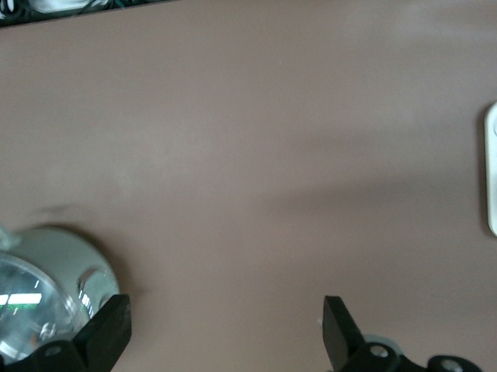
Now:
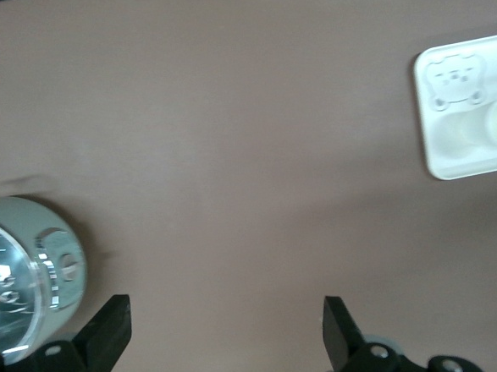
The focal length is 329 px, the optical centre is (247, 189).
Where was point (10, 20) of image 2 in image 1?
[55, 41]
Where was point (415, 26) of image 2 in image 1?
[490, 72]
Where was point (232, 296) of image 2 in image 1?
[268, 340]
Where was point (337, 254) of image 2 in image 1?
[381, 306]
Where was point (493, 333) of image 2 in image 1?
out of view
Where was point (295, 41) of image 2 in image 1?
[358, 80]
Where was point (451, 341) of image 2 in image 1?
out of view
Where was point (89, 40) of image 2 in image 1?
[136, 66]
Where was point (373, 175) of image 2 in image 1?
[427, 228]
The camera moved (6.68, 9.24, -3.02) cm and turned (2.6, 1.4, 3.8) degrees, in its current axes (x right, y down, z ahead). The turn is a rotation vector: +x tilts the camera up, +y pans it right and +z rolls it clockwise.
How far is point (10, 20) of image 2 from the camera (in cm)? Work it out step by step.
Same point in image 1: (55, 41)
Lens distortion: small
Without the rotation = (55, 41) rotated by (-2.6, -1.4, -3.8) degrees = (39, 70)
Disparity in y = 70 - 20 = 50 px
Pixels from centre = 70 - 189 = -119 px
Depth = (focal length * move down - pixels from centre * move ahead) / disparity = (329 * 9.24 - (-119) * (-3.02)) / 50 = (3039.96 - 359.38) / 50 = 2680.58 / 50 = 53.6 cm
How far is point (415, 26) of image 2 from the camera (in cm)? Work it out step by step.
Same point in image 1: (490, 72)
Lens distortion: small
Without the rotation = (490, 72) rotated by (-2.6, -1.4, -3.8) degrees = (467, 75)
Disparity in x = 467 - 415 = 52 px
Pixels from centre = 467 - 247 = 220 px
Depth = (focal length * move right - pixels from centre * move ahead) / disparity = (329 * 6.68 - 220 * (-3.02)) / 52 = (2197.72 - (-664.4)) / 52 = 2862.12 / 52 = 55.0 cm
